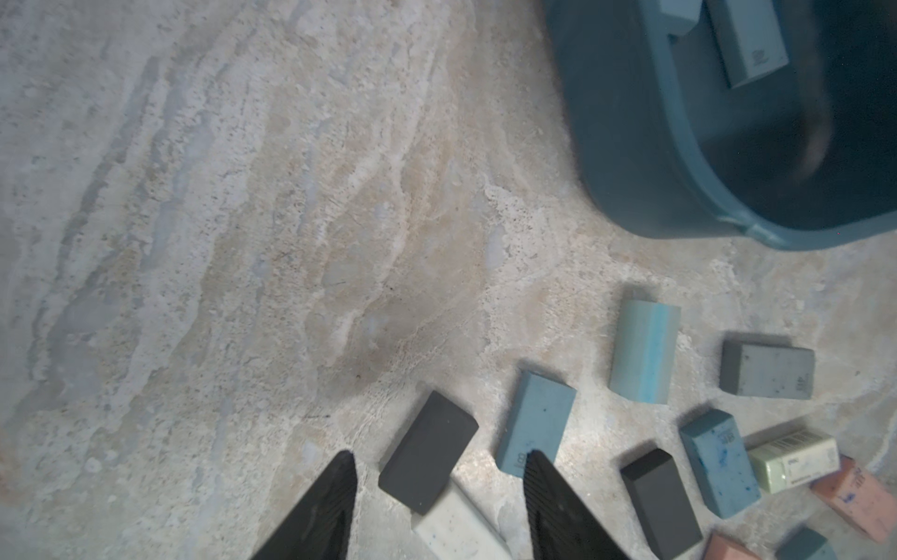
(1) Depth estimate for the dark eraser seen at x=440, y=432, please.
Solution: Around 13.9 centimeters
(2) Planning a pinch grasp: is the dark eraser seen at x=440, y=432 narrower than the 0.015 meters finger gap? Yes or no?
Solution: No
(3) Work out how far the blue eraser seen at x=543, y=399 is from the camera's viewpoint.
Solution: Around 14.3 centimeters
